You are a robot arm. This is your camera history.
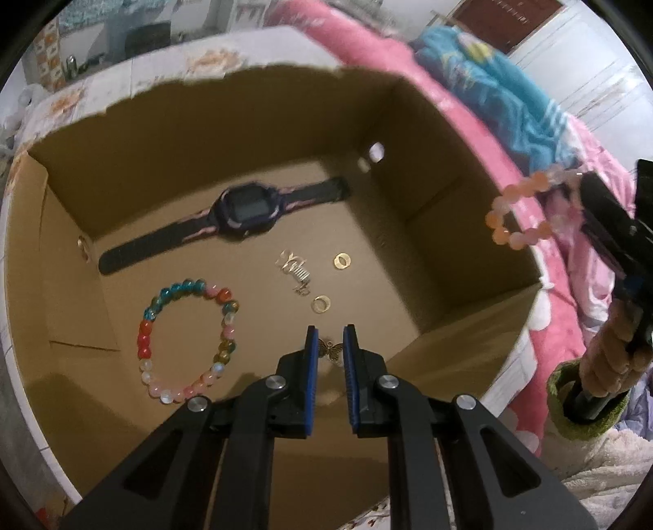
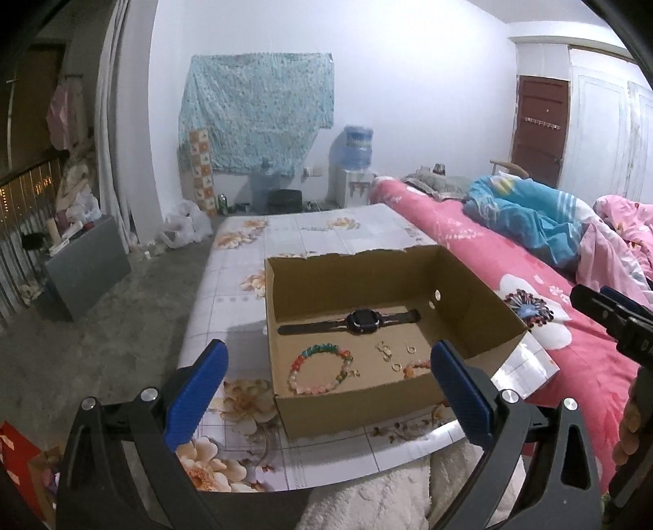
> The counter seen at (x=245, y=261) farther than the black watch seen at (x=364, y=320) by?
166 mm.
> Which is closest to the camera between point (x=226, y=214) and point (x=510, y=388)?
Point (x=510, y=388).
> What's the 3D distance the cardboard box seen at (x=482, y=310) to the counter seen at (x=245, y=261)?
483 mm.
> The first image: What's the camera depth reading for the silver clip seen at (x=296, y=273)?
196 mm.
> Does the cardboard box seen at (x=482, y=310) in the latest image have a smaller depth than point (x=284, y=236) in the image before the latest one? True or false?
False.
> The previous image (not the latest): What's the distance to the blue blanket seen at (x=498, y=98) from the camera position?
363 mm.
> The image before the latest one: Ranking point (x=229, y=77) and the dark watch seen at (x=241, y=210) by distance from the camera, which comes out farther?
The dark watch seen at (x=241, y=210).
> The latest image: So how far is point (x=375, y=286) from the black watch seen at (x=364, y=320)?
65 mm.
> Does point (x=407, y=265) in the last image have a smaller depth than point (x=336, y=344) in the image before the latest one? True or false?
False.
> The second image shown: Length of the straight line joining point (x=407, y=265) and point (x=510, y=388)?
267 mm.
